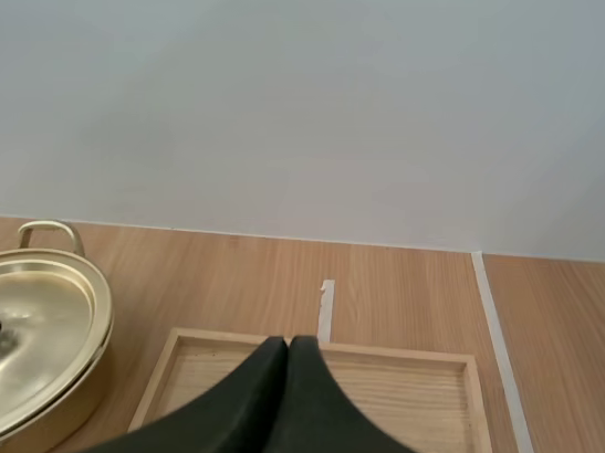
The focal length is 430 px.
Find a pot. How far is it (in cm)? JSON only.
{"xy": [38, 336], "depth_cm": 30.0}
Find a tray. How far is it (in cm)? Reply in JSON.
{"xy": [447, 359], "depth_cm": 35.8}
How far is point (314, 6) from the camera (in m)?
0.322
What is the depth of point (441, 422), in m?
0.334
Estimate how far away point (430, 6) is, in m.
0.316
